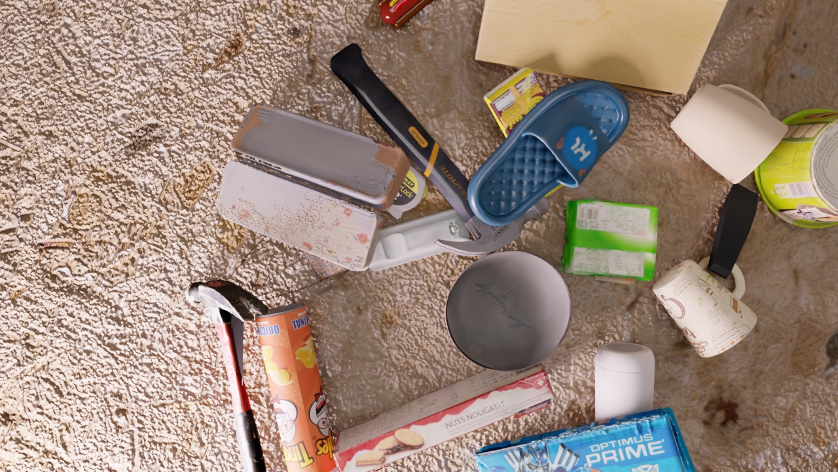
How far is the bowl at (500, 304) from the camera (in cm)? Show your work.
Edge pixels: (445, 311), (571, 311)
Physical size parallel to the image plane ≈ 15.5 cm
Apparent size = 571 - 445 = 126 px
Focal length ≈ 600 px
Depth = focal length * physical size / apparent size = 600 * 15.5 / 126 = 73.8 cm
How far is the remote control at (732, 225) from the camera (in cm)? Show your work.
Edge pixels: (747, 188), (715, 274)
Physical size parallel to the image plane ≈ 11.1 cm
Apparent size = sqrt((747 - 715)^2 + (274 - 188)^2) = 92 px
Depth = focal length * physical size / apparent size = 600 * 11.1 / 92 = 72.4 cm
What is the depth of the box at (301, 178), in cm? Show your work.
Edge pixels: (230, 144), (390, 206)
Physical size parallel to the image plane ≈ 20.2 cm
Apparent size = sqrt((390 - 230)^2 + (206 - 144)^2) = 172 px
Depth = focal length * physical size / apparent size = 600 * 20.2 / 172 = 70.5 cm
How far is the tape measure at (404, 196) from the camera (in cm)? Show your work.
Edge pixels: (421, 174), (396, 219)
Physical size parallel to the image plane ≈ 6.5 cm
Apparent size = sqrt((421 - 396)^2 + (219 - 174)^2) = 51 px
Depth = focal length * physical size / apparent size = 600 * 6.5 / 51 = 76.5 cm
